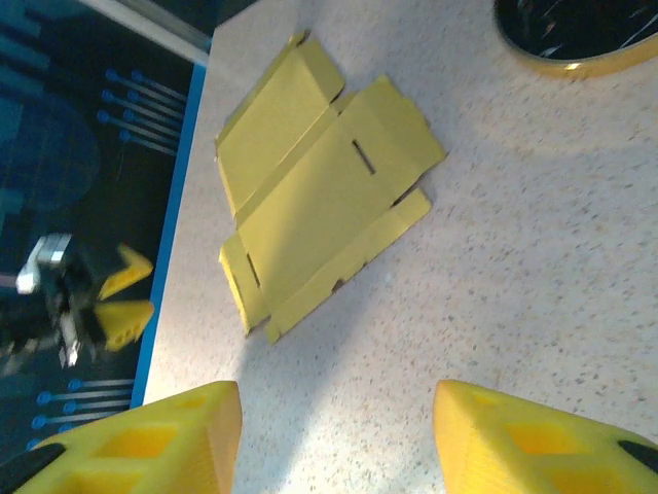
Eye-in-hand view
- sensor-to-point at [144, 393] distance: 28.1 in
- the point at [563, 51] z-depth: 11.1 in
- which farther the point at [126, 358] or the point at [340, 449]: The point at [126, 358]
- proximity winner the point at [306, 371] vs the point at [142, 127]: The point at [306, 371]
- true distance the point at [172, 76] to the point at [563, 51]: 27.2 in
